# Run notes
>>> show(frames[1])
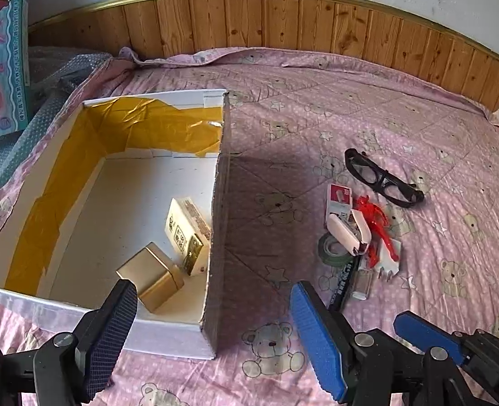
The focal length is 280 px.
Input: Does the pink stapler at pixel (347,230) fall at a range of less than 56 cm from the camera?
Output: yes
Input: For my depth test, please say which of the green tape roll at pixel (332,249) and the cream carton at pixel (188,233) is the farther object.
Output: the green tape roll
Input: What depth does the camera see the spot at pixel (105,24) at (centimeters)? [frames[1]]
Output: 59.5 cm
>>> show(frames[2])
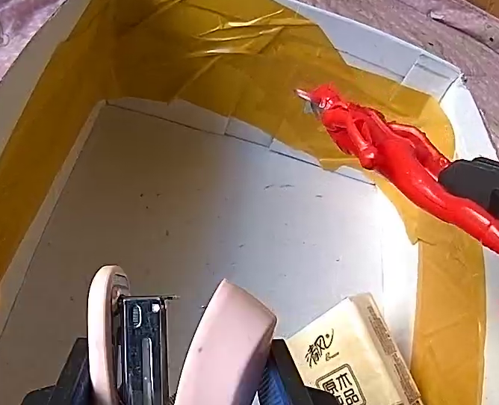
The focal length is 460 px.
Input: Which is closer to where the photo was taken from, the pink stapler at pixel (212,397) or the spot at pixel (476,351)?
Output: the pink stapler at pixel (212,397)
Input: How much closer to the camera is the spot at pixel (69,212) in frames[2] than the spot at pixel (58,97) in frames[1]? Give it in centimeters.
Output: 29.0 cm
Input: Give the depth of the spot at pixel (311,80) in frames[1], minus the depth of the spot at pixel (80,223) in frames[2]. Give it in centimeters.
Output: 37.9 cm
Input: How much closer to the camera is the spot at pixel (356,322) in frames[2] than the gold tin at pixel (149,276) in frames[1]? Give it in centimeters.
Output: 3.9 cm
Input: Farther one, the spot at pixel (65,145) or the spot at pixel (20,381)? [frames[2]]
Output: the spot at pixel (65,145)
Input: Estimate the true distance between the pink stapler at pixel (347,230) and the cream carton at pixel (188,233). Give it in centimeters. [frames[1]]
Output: 17.8 cm
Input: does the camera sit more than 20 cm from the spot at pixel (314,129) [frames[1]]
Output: yes
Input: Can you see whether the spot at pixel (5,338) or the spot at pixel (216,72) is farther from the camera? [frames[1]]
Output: the spot at pixel (216,72)
